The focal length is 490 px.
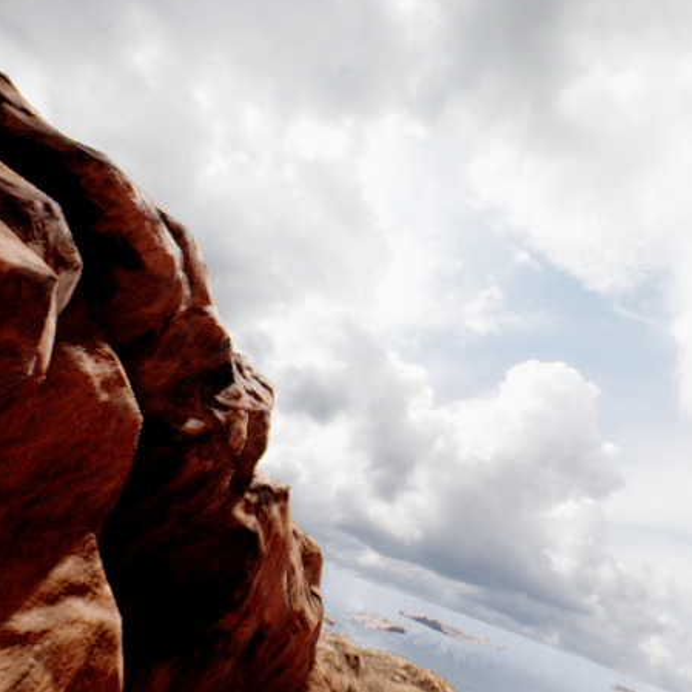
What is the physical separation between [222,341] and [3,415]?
20.0ft

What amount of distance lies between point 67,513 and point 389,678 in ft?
63.1

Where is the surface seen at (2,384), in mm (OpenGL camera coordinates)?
(-2770, -337, -4300)

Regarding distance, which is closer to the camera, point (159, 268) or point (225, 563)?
point (159, 268)

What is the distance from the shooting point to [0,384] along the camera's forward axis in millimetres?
4284

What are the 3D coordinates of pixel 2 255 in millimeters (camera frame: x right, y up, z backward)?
(-2472, 641, -3895)

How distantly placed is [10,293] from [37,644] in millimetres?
3917

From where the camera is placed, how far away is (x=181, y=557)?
10354 mm

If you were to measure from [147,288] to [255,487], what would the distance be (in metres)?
6.51

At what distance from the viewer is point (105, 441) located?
6795 millimetres

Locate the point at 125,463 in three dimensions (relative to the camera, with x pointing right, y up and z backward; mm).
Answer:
(-3112, -1712, -7319)

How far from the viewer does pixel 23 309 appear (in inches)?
165

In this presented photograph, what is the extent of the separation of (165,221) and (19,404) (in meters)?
4.35

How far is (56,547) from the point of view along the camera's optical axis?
6.38m

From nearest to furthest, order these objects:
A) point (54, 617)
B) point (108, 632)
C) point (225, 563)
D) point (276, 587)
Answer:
point (54, 617)
point (108, 632)
point (225, 563)
point (276, 587)

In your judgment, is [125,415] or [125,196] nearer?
[125,415]

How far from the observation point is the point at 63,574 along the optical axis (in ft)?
20.5

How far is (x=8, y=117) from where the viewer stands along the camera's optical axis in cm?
680

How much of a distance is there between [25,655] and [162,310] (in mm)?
5112

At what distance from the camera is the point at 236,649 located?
11541mm

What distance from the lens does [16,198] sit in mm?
4853

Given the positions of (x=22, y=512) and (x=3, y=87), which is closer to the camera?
(x=22, y=512)

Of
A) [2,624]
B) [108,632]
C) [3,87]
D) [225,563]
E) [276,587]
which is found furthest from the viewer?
[276,587]
